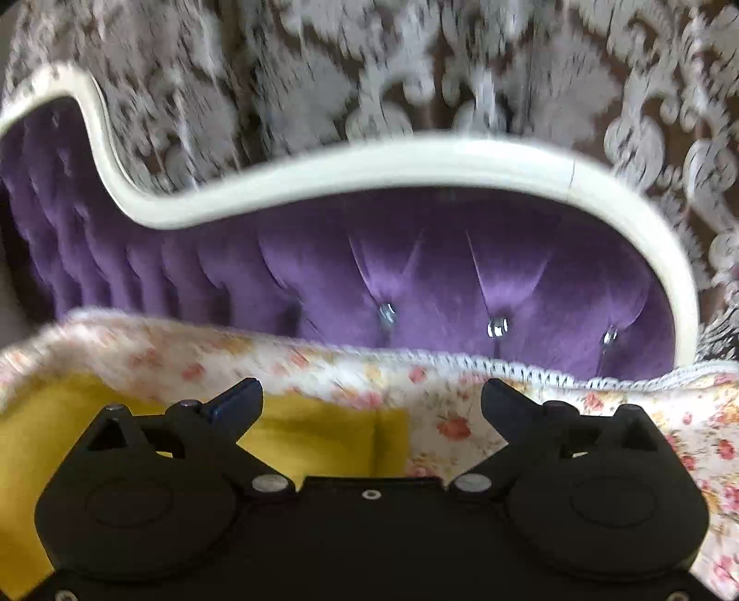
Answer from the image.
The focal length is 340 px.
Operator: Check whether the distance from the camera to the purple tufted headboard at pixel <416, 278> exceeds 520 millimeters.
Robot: No.
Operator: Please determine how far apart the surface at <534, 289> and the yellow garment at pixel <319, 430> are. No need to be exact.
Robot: I'd say 187 millimeters.
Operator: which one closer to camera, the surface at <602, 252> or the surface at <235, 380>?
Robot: Closer: the surface at <602, 252>
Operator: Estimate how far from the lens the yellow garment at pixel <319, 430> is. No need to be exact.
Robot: I'd estimate 213 millimeters.
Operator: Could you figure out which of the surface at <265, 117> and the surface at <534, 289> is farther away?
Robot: The surface at <265, 117> lies farther out.
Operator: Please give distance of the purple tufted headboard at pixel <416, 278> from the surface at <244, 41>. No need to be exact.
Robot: approx 352 millimeters
